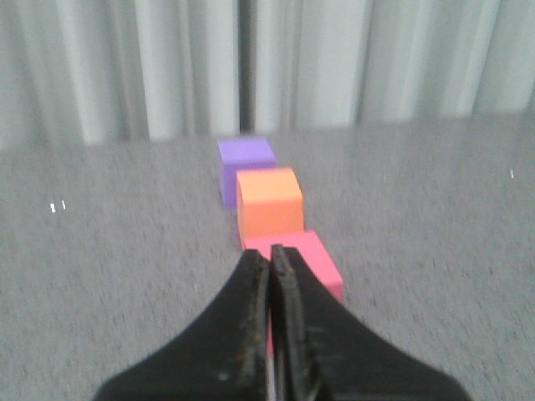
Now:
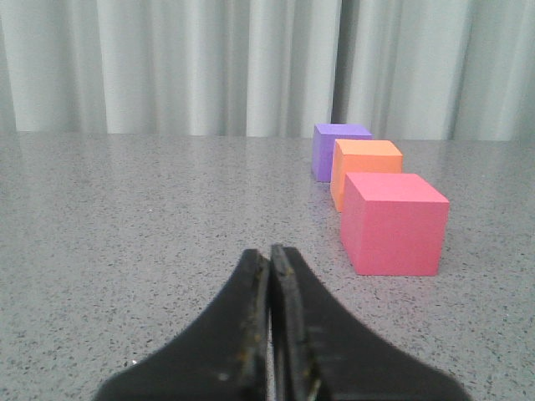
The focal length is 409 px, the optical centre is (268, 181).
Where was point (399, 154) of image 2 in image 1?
[299, 195]
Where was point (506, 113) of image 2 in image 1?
[408, 94]
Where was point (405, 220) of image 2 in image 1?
hidden
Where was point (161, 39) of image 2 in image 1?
[34, 39]
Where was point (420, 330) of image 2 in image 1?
out of view
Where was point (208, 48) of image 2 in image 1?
[91, 48]
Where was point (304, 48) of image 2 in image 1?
[202, 42]
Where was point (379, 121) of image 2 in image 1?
[288, 110]
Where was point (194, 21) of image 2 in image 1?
[69, 20]
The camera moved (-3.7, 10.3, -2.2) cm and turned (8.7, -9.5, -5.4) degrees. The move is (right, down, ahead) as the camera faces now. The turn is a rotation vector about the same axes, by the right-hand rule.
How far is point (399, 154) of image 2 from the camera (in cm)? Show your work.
Match in image 1: (299, 195)
Lens distortion: small
Without the rotation = (299, 195) rotated by (-8.7, 9.5, 5.4) degrees = (365, 266)
Disparity in y = 266 - 154 = 112 px
Pixels from centre = 266 - 181 = 85 px
Depth = (focal length * move down - pixels from centre * move ahead) / disparity = (409 * 10.3 - 85 * (-2.2)) / 112 = (4212.7 - (-187)) / 112 = 4399.7 / 112 = 39.3 cm
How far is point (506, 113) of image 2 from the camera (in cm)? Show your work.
Match in image 1: (408, 94)
Lens distortion: small
Without the rotation = (408, 94) rotated by (-8.7, 9.5, 5.4) degrees = (491, 171)
Disparity in y = 171 - 113 = 58 px
Pixels from centre = 171 - 181 = -10 px
Depth = (focal length * move down - pixels from centre * move ahead) / disparity = (409 * 10.3 - (-10) * (-2.2)) / 58 = (4212.7 - 22) / 58 = 4190.7 / 58 = 72.3 cm
